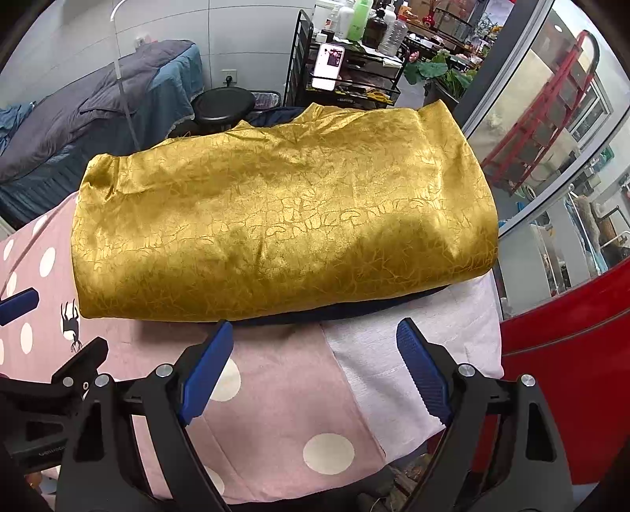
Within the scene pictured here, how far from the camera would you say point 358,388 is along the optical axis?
11.23 inches

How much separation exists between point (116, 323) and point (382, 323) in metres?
0.42

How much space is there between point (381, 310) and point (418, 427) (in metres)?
0.20

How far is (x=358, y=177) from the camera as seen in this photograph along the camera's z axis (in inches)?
8.83

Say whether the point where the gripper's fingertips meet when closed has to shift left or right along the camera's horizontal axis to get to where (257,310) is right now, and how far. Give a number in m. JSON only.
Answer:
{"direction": "left", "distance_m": 0.054}

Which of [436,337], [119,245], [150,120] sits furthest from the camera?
[150,120]

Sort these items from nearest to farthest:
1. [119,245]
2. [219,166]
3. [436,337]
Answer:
[119,245] < [219,166] < [436,337]

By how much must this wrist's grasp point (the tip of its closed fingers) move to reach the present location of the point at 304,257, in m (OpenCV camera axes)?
(-0.010, -0.034, 0.079)

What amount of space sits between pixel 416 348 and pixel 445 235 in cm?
16.5

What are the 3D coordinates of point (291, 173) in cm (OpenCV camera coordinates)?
(-2.3, -8.0, 22.9)

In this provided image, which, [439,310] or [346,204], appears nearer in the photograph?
[346,204]

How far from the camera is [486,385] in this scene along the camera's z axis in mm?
60

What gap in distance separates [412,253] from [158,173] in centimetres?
29.6

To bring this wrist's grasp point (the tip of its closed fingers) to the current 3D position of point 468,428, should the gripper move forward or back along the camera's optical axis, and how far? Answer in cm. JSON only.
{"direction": "back", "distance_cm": 8.4}

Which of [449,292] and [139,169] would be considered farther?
[449,292]

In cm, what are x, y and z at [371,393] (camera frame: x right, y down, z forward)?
(7.6, 18.8, 28.2)

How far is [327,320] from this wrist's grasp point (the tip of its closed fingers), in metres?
0.20

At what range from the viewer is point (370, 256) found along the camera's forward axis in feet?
0.69

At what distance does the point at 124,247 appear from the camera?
187mm

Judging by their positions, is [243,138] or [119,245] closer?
[119,245]

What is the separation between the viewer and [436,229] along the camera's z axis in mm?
217

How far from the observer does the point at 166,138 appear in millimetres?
807

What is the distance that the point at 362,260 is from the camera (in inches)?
8.31

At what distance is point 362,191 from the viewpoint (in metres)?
0.22

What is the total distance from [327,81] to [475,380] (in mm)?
810

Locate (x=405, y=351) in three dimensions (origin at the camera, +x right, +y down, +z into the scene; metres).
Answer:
(0.044, 0.047, 0.104)

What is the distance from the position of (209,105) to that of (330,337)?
3.616ft
